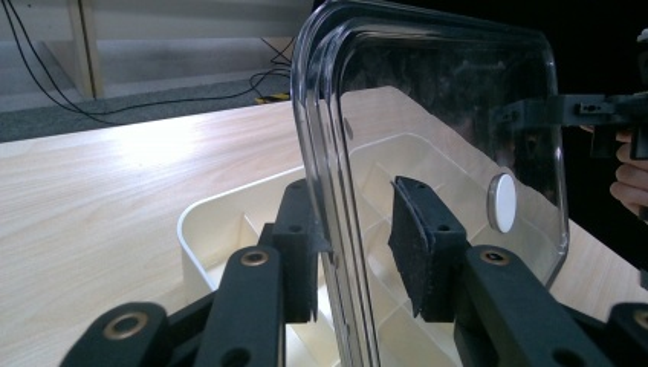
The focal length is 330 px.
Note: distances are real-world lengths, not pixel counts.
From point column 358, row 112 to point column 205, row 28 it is 60.5 inches.
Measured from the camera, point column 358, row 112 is 5.8 inches away.
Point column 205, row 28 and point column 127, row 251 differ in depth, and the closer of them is point column 127, row 251.
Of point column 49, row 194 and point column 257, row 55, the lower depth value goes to point column 49, row 194.
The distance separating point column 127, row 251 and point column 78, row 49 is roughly 50.2 inches.
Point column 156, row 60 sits 63.4 inches from the camera.
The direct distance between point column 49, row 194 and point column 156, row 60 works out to 62.2 inches.
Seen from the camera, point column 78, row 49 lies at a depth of 46.1 inches.
